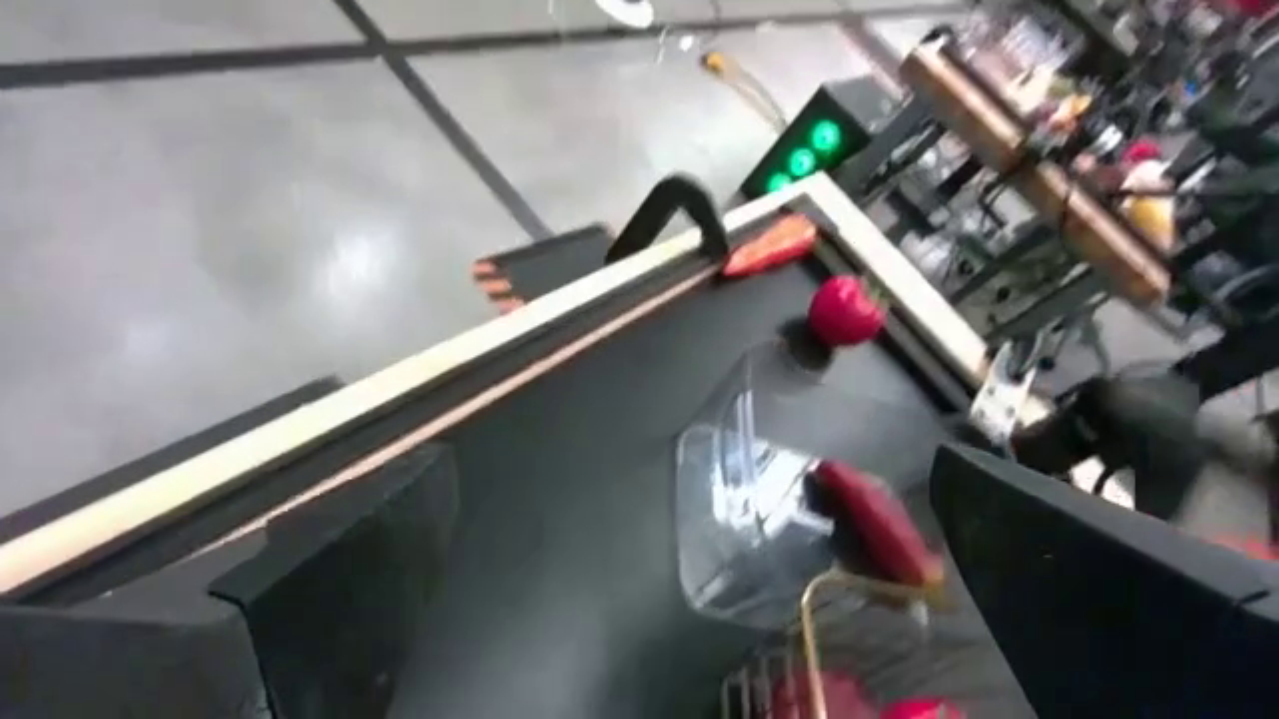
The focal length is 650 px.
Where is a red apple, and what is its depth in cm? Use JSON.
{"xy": [846, 312], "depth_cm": 60.7}
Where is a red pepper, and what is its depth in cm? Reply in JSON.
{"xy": [890, 536], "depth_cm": 50.0}
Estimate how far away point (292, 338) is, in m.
1.276
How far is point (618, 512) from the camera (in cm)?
43.2
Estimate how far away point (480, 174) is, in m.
1.785
